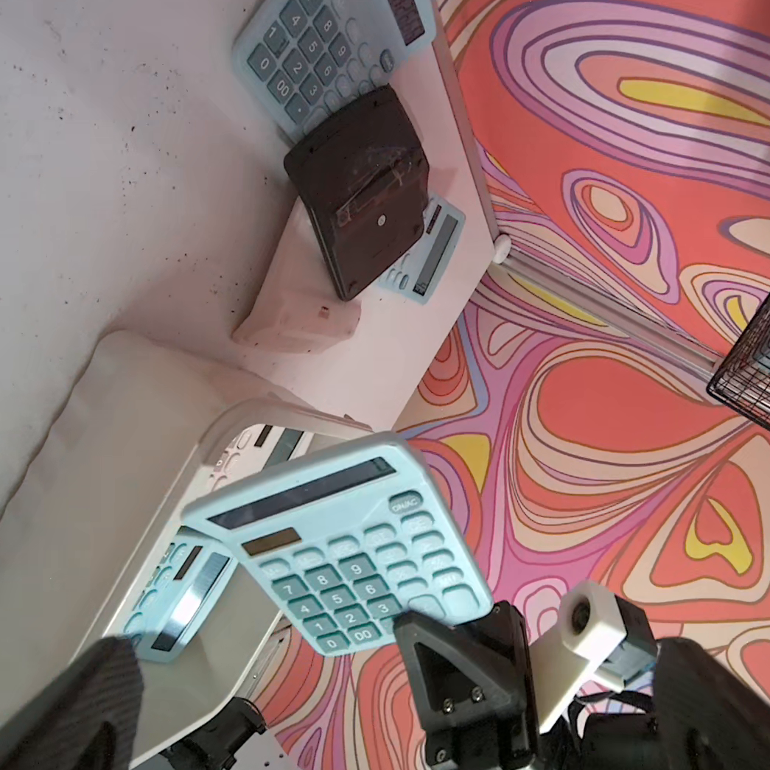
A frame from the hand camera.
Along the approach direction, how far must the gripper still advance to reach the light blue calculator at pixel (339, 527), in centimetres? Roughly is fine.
13 cm

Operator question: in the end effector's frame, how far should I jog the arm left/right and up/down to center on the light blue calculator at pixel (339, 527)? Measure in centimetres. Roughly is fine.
4 cm to the left; 8 cm down

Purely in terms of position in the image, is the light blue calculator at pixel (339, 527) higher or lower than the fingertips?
higher

